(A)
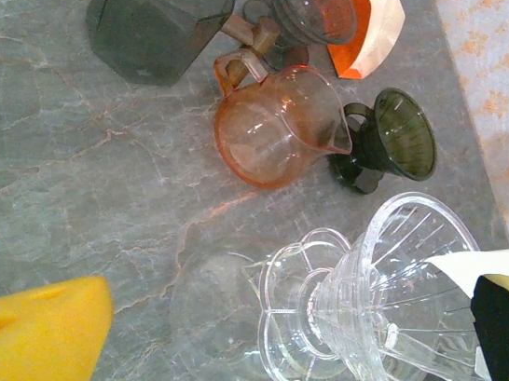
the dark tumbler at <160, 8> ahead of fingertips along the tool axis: 7.3 in
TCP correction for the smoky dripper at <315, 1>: 1.1 in right / 2.1 in up
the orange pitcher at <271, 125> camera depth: 15.2 in
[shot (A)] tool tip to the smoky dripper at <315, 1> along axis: 14.8 in
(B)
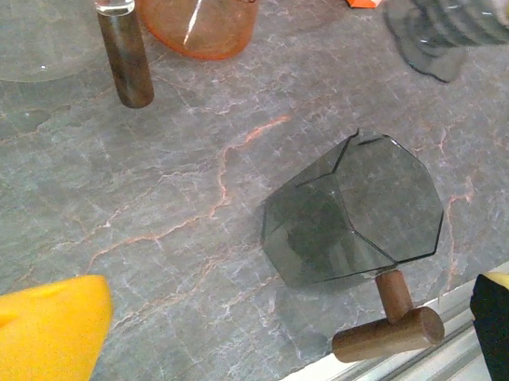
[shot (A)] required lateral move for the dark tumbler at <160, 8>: left
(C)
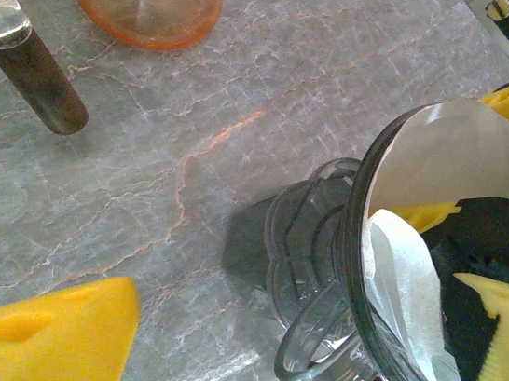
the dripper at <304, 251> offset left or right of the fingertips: 0.3 in right
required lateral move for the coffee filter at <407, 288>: right
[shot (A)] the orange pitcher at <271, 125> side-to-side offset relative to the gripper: 0.8 in left
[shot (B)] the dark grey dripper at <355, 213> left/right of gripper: right
